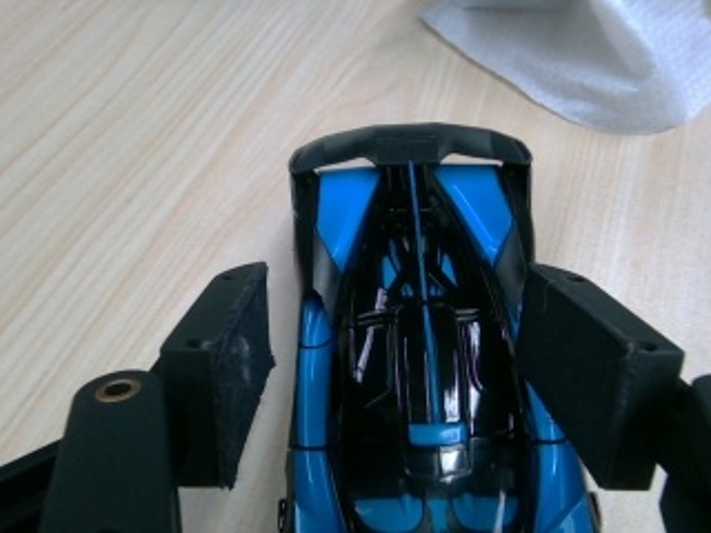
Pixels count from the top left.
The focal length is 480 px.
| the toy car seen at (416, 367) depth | 10.3 centimetres |
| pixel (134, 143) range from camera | 19.7 centimetres |
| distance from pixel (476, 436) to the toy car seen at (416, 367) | 1.9 centimetres |
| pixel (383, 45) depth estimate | 21.6 centimetres |
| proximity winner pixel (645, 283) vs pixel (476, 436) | Pixel (476, 436) |
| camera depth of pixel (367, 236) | 11.3 centimetres |
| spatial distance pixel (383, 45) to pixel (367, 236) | 13.9 centimetres |
